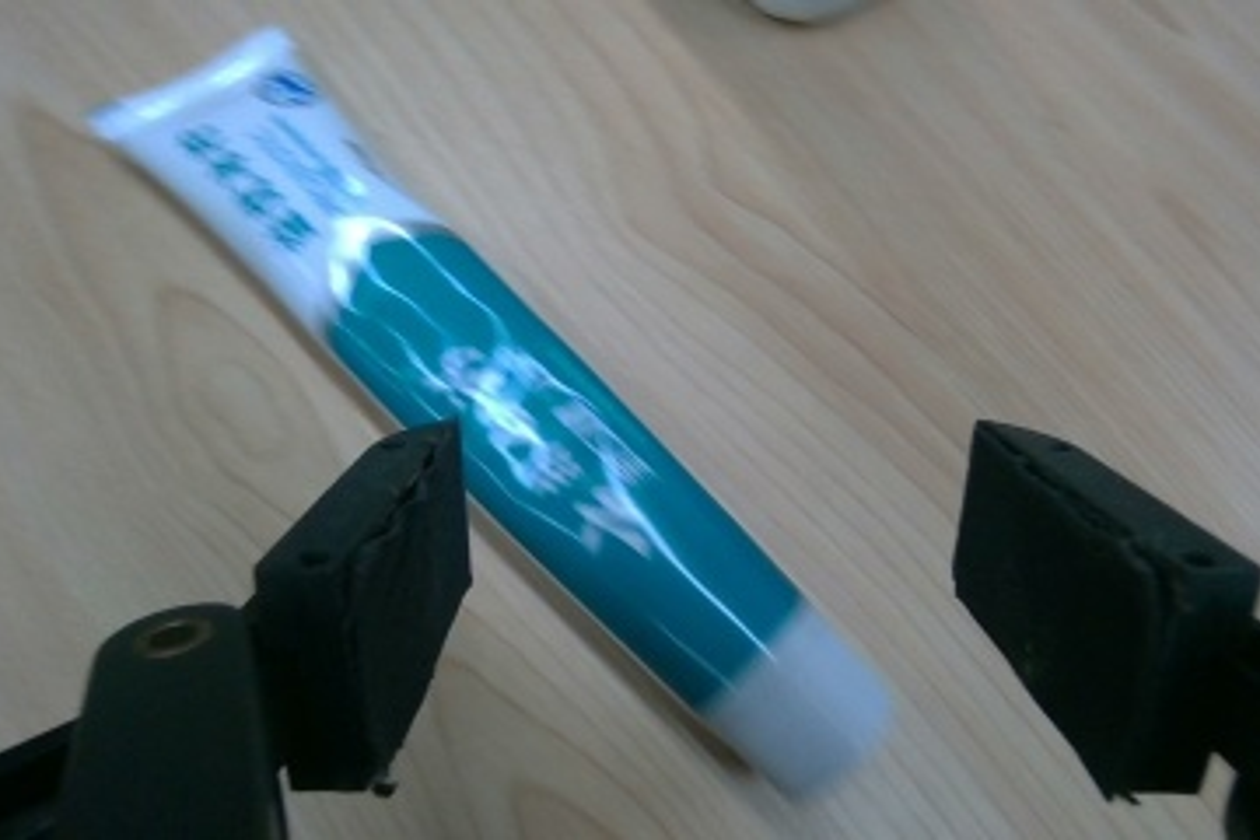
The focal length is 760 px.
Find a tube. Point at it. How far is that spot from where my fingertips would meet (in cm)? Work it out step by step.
Where the fingertips would meet: at (709, 463), depth ≈ 11.2 cm
Tube: at (519, 435), depth ≈ 14.1 cm
Forward = object depth - fingertip depth = 14.1 - 11.2 = 2.9 cm
Right of the fingertips ≈ -3.3 cm
Down from the fingertips ≈ -0.3 cm
Distance = √(forward² + right² + down²) = √(2.9² + (-3.3)² + (-0.3)²) = 4.4 cm
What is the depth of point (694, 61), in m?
0.201
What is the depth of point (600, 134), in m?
0.190
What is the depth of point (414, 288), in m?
0.149
